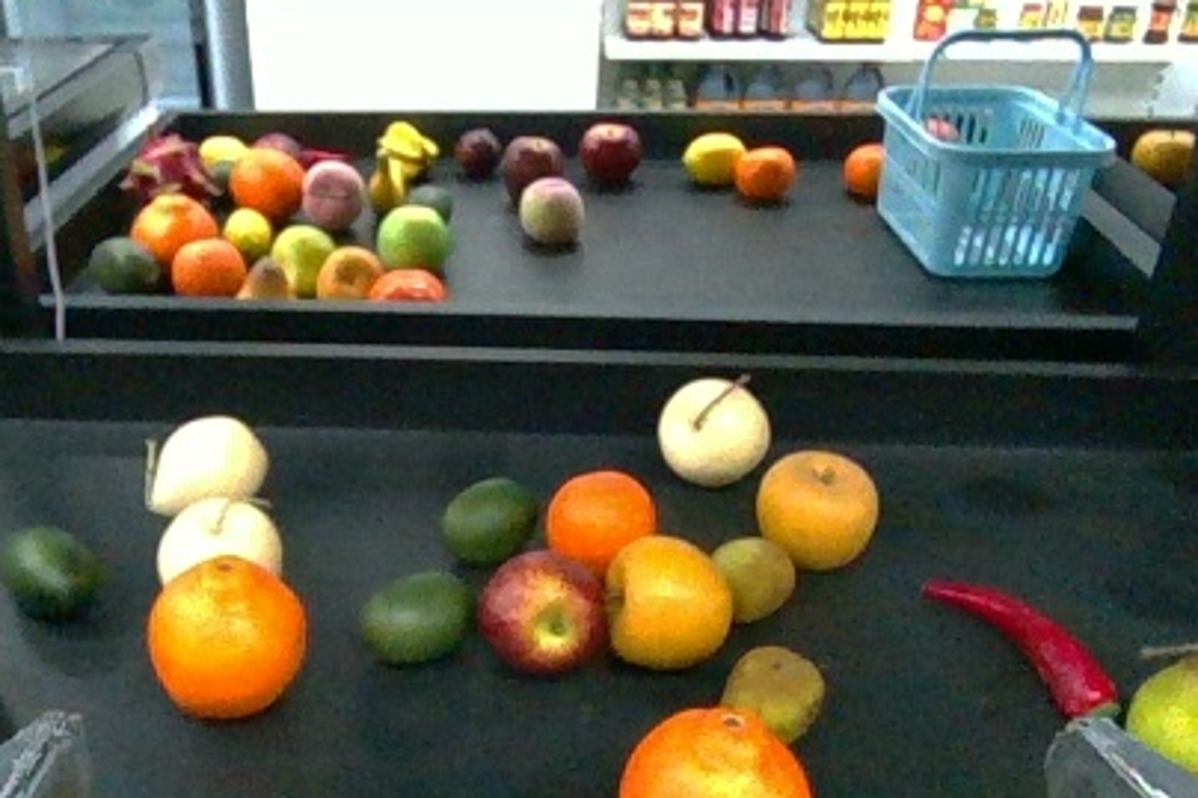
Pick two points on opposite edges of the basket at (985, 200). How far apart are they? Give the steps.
Physical size ~ 24.7 cm
Edges: (888, 154), (1113, 154)
Size in pixels = 1113 - 888 = 225 px
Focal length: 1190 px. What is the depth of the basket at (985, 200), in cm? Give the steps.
Depth = focal length * physical size / size in pixels = 1190 * 24.7 / 225 = 130.6 cm
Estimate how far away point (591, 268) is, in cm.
136.9
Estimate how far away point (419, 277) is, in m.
1.192
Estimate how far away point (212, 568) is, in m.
0.713
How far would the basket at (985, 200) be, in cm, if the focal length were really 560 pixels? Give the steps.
Depth = focal length * physical size / size in pixels = 560 * 24.7 / 225 = 61.5 cm
